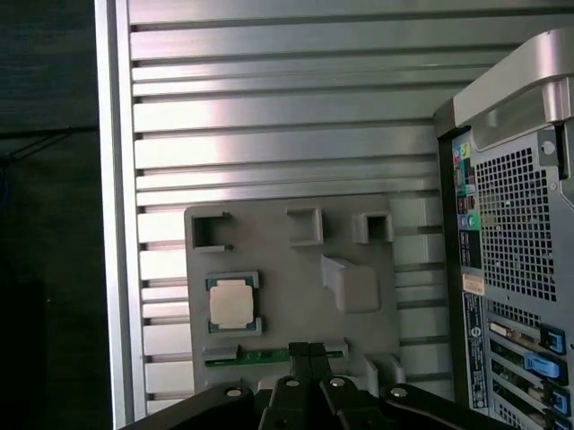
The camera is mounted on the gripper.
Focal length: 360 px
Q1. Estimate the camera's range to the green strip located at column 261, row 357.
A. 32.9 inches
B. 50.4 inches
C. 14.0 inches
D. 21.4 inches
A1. C.

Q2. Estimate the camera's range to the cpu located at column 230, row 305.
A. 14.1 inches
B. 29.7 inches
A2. A.

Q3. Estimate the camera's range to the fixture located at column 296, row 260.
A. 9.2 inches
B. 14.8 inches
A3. B.

